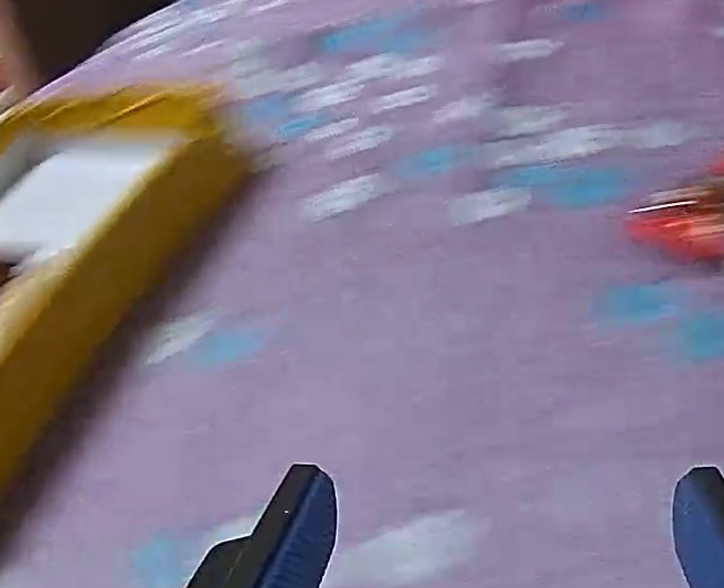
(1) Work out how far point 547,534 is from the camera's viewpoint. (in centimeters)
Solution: 16.5 cm
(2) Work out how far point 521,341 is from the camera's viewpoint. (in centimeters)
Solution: 21.2 cm
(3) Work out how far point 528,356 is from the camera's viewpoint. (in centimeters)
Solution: 20.7 cm
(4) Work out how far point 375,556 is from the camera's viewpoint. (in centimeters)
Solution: 17.6 cm
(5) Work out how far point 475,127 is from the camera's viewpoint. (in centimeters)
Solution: 30.1 cm
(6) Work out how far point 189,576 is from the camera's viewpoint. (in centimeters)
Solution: 18.9 cm
